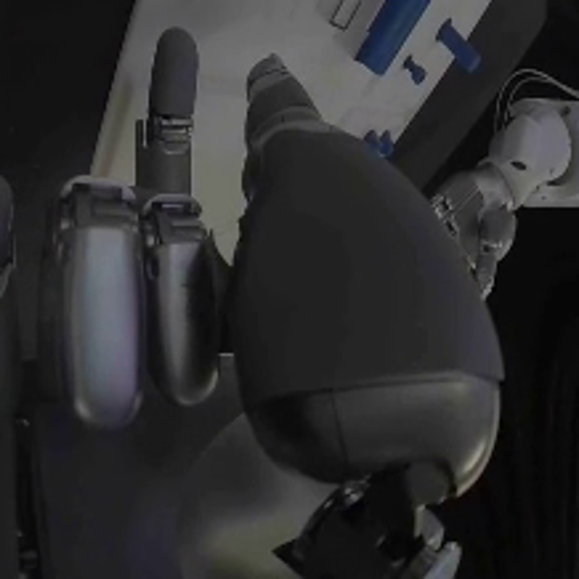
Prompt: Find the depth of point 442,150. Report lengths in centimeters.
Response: about 66.4 centimeters

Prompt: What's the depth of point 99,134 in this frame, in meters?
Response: about 0.161 meters

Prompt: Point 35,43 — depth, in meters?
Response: about 0.105 meters

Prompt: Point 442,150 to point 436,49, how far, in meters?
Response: about 0.378 meters

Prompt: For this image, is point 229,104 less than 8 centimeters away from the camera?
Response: no

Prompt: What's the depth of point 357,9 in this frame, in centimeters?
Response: about 19.5 centimeters

